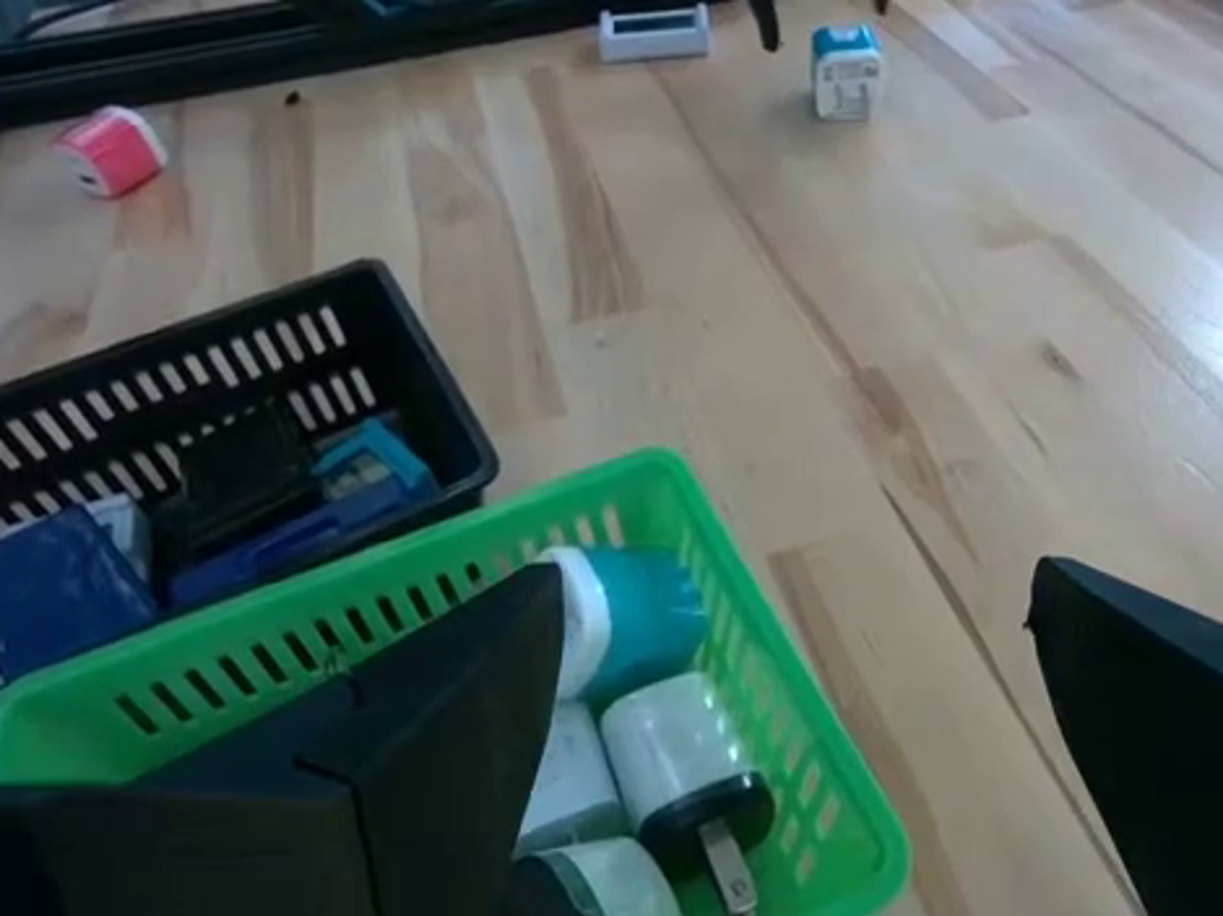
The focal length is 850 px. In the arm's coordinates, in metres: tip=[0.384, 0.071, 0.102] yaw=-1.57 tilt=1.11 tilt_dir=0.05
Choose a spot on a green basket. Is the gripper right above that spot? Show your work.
Green basket: at (100, 716)
Spot straight below the gripper: (827, 796)
Gap right in the picture ~ -0.153 m
Gap up in the picture ~ 0.021 m
Picture right, in the arm's axes = (cos(yaw), sin(yaw)) = (cos(-1.57), sin(-1.57)) = (0.001, -1.000)
Picture up, in the arm's axes = (-sin(yaw), cos(yaw)) = (1.000, 0.001)
Move = gap right * picture right + gap up * picture up = -0.153 * (0.001, -1.000) + 0.021 * (1.000, 0.001) = (0.021, 0.153) m
Goal = tip + move = (0.384, 0.071) + (0.021, 0.153) = (0.405, 0.224) m
Length of the move = sqrt(0.021**2 + 0.153**2) = 0.154 m
Lined up (within 0.02 m)? 0.154 >= 0.02, so no
